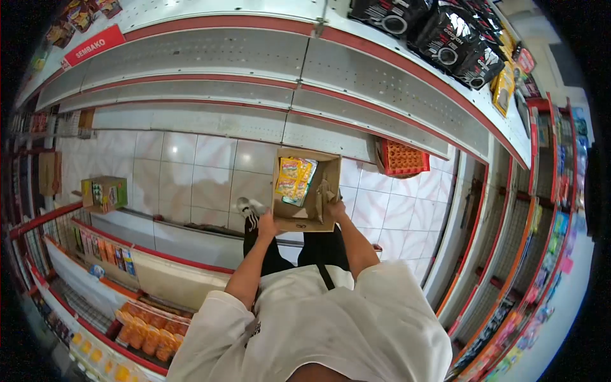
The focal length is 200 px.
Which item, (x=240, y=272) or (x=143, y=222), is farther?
(x=143, y=222)

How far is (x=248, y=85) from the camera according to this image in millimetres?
656

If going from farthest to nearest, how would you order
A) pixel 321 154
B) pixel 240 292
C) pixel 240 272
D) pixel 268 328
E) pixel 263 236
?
pixel 321 154, pixel 263 236, pixel 240 272, pixel 240 292, pixel 268 328

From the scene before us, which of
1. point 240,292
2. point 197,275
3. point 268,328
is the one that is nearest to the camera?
point 268,328

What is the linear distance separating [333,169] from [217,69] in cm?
55.7

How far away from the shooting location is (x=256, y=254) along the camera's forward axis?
0.504 m

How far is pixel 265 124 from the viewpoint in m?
1.060

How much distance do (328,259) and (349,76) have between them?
1.984ft

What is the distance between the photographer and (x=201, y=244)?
119.8 centimetres

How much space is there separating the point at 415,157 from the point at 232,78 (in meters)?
1.140

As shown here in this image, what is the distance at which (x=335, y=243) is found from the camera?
78.9 centimetres

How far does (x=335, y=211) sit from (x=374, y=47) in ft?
1.799

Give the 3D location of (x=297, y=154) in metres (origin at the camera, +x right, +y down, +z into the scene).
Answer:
(-0.012, -0.164, 0.832)

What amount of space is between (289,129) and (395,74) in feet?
2.421

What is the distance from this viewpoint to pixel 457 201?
152.8 cm

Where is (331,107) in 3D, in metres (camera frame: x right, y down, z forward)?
(0.121, -0.332, 0.712)

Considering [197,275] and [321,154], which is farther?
[197,275]

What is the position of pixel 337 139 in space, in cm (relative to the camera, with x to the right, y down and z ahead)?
(22.0, -31.9, 113.4)

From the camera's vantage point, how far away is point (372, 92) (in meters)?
0.458

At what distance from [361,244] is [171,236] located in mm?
1277

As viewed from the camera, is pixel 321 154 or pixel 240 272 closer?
pixel 240 272

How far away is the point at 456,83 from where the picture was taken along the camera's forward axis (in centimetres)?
23.4

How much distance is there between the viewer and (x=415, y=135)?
785mm
